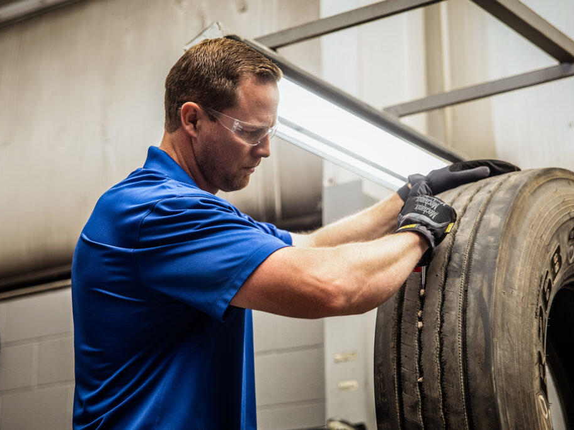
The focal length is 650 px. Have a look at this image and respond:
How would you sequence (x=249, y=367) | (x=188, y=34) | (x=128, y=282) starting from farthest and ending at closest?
1. (x=188, y=34)
2. (x=249, y=367)
3. (x=128, y=282)

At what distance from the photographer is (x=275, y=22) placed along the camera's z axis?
146 inches

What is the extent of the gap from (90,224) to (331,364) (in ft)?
5.23

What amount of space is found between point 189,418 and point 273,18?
289cm

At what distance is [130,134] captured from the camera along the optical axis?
4.03 metres

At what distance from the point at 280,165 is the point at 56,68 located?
1.97 meters

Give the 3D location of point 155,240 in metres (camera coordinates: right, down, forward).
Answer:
(-0.25, 0.05, 1.25)

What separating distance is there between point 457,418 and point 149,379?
2.04ft

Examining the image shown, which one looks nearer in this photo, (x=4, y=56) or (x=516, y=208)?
(x=516, y=208)

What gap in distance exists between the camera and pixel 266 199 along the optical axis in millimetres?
3477

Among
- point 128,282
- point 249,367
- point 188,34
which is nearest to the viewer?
point 128,282

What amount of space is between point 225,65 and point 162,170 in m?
0.29

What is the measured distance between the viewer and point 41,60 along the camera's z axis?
4530 millimetres

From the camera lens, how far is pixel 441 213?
138cm

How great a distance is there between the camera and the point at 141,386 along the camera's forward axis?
1.29m

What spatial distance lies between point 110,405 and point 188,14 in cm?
321

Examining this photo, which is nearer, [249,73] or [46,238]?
[249,73]

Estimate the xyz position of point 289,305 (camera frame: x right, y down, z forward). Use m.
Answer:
(0.00, 0.17, 1.20)

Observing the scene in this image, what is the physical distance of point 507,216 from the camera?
55.6 inches

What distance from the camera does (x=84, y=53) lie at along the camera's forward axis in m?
4.38

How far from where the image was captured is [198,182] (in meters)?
1.60

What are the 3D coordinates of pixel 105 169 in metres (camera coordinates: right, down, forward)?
(-1.13, -0.28, 4.05)

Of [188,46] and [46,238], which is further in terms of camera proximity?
[46,238]
